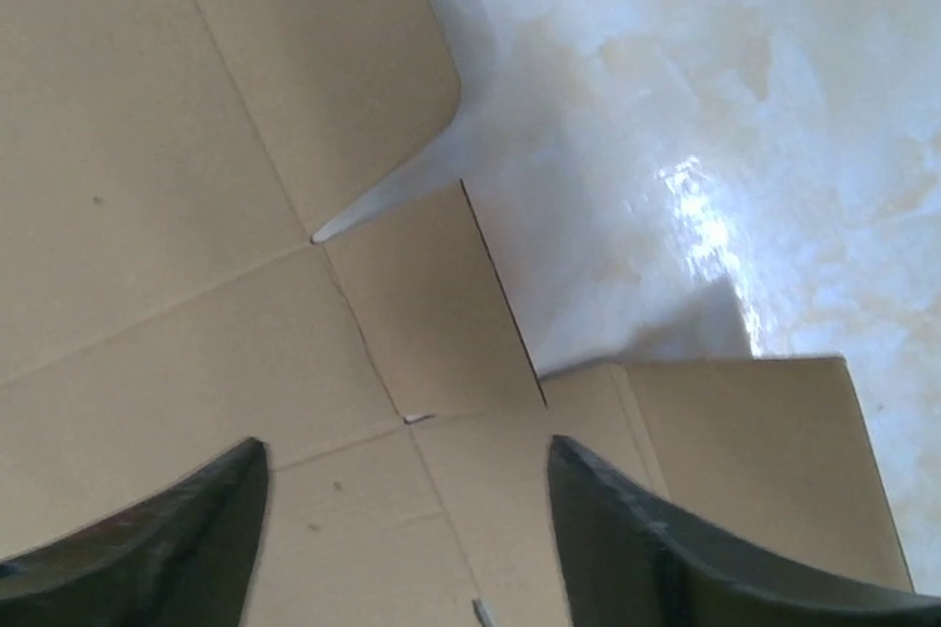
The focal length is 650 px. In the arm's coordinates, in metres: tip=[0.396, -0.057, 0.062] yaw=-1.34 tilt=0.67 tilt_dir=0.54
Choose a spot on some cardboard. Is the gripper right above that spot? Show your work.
Cardboard: at (81, 315)
Going straight down, the gripper lands at: (443, 398)
Error right in the image ≈ -0.119 m
Error up in the image ≈ 0.019 m
Image right, in the arm's axes = (cos(yaw), sin(yaw)) = (cos(-1.34), sin(-1.34)) = (0.229, -0.973)
Image up, in the arm's axes = (-sin(yaw), cos(yaw)) = (0.973, 0.229)
Move = error right · image right + error up · image up = -0.119 · (0.229, -0.973) + 0.019 · (0.973, 0.229) = (-0.009, 0.120) m
Target = tip + move = (0.396, -0.057) + (-0.009, 0.120) = (0.387, 0.063) m
Distance to move = √((-0.009)² + 0.120²) = 0.120 m
Lined up (within 0.02 m)? 0.120 ≥ 0.02, so no
